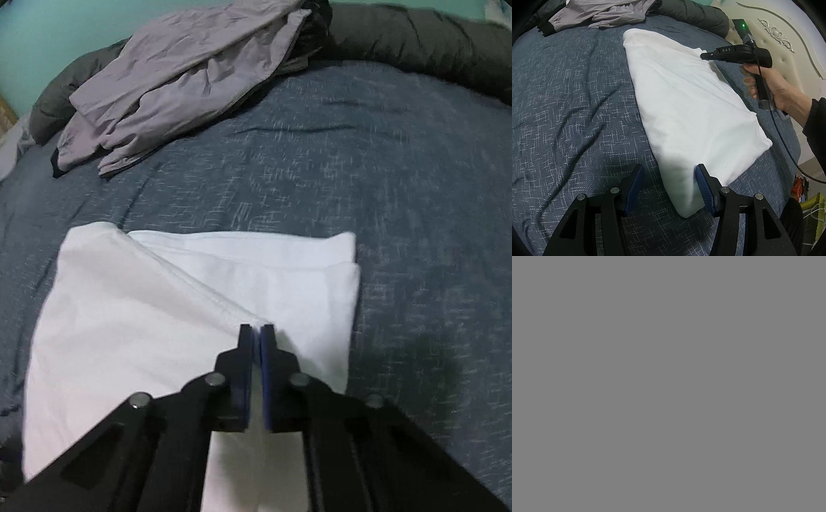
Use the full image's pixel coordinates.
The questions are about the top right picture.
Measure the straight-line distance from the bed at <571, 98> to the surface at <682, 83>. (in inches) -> 6.3 inches
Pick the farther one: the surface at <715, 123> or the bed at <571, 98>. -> The surface at <715, 123>
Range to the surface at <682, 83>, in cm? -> 17.6 centimetres
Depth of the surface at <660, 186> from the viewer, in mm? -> 121 millimetres
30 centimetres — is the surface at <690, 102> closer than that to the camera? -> Yes
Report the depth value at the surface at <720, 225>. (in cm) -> 4.5 centimetres
